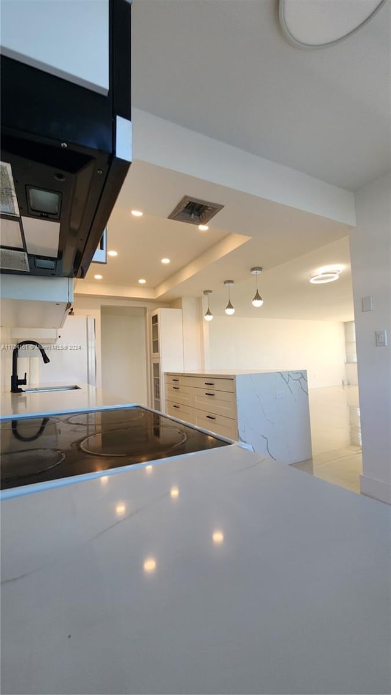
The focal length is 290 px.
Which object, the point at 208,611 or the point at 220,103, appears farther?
the point at 220,103

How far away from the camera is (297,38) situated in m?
1.13

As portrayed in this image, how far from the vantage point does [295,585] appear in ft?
0.93

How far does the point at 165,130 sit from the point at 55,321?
135 centimetres

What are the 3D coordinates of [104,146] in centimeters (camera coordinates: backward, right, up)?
(-49, -15, 34)

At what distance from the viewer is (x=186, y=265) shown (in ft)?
12.4

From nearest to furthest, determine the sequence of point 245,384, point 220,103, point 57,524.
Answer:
point 57,524 < point 220,103 < point 245,384

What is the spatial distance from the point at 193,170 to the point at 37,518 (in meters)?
1.76

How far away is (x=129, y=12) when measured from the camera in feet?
1.84

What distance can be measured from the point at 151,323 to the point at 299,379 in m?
2.81

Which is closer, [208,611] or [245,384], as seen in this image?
[208,611]

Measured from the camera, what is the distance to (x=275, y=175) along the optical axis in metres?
1.92

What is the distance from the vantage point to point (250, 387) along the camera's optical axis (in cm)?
275

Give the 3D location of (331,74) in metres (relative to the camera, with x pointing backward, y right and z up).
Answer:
(-1.29, 0.60, 1.21)

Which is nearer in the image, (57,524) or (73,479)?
(57,524)

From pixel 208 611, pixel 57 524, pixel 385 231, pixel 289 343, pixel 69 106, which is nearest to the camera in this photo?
pixel 208 611

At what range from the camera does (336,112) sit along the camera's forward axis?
4.94 ft

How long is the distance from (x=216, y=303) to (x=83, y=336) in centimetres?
325

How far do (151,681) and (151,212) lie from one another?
2.25 metres

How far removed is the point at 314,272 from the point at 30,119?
4461 millimetres

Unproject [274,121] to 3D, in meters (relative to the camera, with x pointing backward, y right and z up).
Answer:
(-1.56, 0.42, 1.20)

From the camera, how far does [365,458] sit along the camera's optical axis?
2.24m

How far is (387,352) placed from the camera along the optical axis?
6.89 feet
